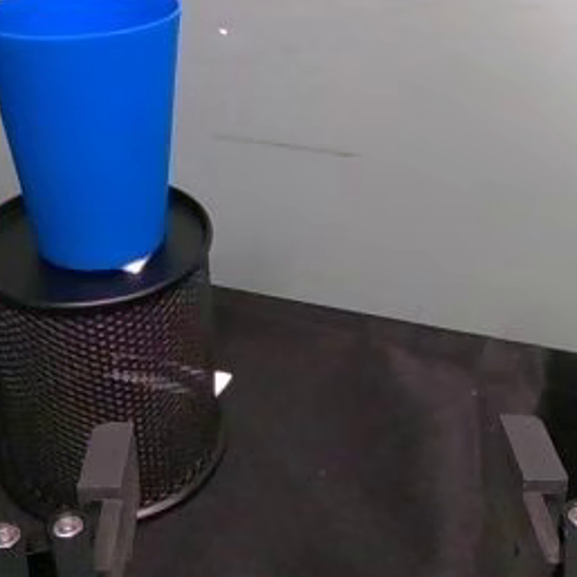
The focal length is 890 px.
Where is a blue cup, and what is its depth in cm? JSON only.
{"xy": [81, 59], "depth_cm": 24.8}
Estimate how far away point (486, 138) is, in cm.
64.8
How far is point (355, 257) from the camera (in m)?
0.73
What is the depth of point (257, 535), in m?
0.31
